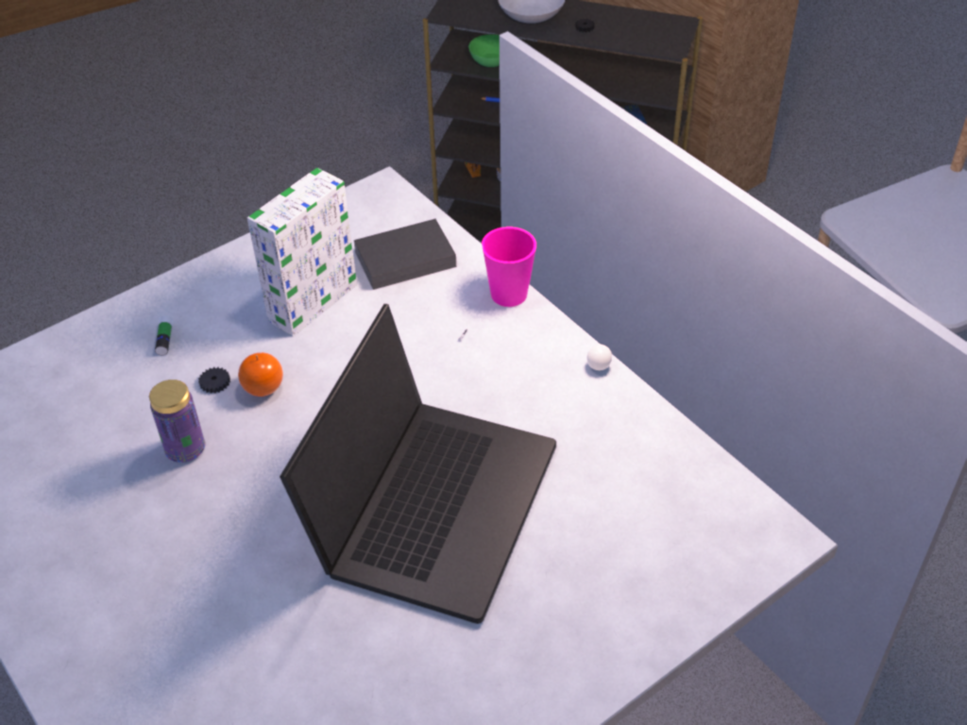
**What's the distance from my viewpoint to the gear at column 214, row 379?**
Close to 1.92 m.

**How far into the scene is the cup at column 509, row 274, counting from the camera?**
1.96 m.

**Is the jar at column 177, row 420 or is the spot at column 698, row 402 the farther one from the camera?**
That's the spot at column 698, row 402.

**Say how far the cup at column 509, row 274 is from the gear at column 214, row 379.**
About 0.49 m.

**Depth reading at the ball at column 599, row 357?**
Looks like 1.90 m.

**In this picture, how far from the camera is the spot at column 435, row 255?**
2.08 m or so.

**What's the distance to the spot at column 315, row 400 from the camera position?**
Approximately 1.90 m.

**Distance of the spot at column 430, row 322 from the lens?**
Estimated at 2.01 m.

